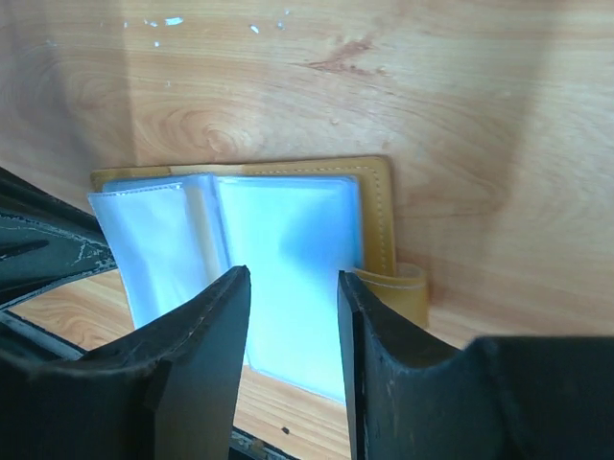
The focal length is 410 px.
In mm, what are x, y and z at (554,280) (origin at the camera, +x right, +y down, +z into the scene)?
(80, 16, 131)

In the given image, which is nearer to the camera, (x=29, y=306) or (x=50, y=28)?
(x=50, y=28)

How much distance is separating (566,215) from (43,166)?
25.7 cm

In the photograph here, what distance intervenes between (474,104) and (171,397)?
0.113 m

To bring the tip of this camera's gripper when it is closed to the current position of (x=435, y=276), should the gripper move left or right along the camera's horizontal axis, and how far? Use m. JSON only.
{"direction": "right", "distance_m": 0.052}

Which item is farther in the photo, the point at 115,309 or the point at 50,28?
the point at 115,309

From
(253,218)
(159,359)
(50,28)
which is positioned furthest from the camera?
(50,28)

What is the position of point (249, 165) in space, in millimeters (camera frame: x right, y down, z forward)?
(-23, -26, 168)

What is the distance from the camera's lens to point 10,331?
1.127 ft

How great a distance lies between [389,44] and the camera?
12.9 centimetres

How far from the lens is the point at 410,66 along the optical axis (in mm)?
129

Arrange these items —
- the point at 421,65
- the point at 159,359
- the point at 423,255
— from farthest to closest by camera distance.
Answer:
the point at 423,255, the point at 421,65, the point at 159,359

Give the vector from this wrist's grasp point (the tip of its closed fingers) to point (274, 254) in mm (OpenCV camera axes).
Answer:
(-8, -7, 22)

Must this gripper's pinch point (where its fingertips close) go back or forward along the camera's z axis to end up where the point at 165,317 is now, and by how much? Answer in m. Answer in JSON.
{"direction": "back", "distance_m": 0.050}

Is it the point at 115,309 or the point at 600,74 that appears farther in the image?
the point at 115,309

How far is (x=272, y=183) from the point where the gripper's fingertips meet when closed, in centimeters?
3.8

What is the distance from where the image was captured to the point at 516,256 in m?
0.134

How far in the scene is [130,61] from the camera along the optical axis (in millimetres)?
178

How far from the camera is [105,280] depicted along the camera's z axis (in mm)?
246

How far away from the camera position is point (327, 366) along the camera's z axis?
181mm

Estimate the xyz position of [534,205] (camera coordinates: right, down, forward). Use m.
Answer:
(0.071, -0.008, 0.126)

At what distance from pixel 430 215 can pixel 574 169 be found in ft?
0.145

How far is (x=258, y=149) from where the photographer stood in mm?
164

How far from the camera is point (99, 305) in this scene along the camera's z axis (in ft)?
0.848

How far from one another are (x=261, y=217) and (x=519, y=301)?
10.0 cm

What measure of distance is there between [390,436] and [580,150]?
0.101 metres

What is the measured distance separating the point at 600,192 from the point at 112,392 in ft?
0.431
